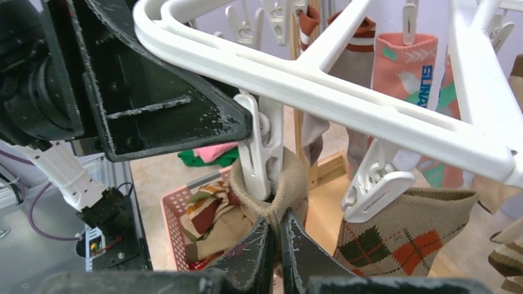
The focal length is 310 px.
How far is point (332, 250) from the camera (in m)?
0.632
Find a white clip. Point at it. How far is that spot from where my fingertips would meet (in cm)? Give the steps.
Where the fingertips would meet: at (280, 213), depth ≈ 14.9 cm
White clip: at (262, 148), depth ≈ 14.2 cm
Ahead = object depth - fingertip depth = 14.2 - 14.9 = -0.7 cm
Right of the fingertips ≈ -0.8 cm
Down from the fingertips ≈ -3.1 cm
Total distance = √(ahead² + right² + down²) = √((-0.7)² + (-0.8)² + (-3.1)²) = 3.3 cm
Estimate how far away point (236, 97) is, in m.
0.140
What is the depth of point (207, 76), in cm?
13.4
